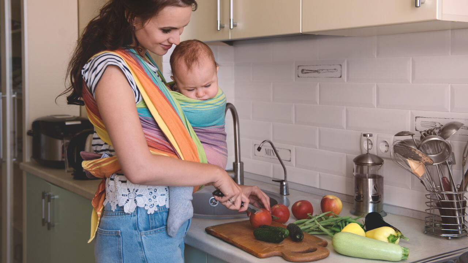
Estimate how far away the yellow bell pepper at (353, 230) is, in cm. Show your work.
Edge pixels: (341, 230), (365, 235)
Real size ~ 7.0 cm
Size in pixels = sqrt((365 - 341)**2 + (235 - 230)**2) = 25 px
Focal length ~ 450 px
Distance from the camera = focal length * real size / size in pixels = 450 * 7.0 / 25 = 126.0 cm
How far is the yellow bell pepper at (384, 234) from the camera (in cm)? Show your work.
Edge pixels: (365, 232), (399, 238)
Real size ~ 9.7 cm
Size in pixels = sqrt((399 - 365)**2 + (238 - 232)**2) = 35 px
Distance from the camera = focal length * real size / size in pixels = 450 * 9.7 / 35 = 124.7 cm
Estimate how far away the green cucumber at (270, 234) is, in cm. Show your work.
Edge pixels: (253, 233), (284, 238)
Real size ~ 8.8 cm
Size in pixels = sqrt((284 - 253)**2 + (238 - 233)**2) = 31 px
Distance from the camera = focal length * real size / size in pixels = 450 * 8.8 / 31 = 127.7 cm
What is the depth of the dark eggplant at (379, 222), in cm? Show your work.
Edge pixels: (365, 229), (408, 238)
Real size ~ 12.9 cm
Size in pixels = sqrt((408 - 365)**2 + (238 - 229)**2) = 44 px
Distance from the camera = focal length * real size / size in pixels = 450 * 12.9 / 44 = 131.9 cm
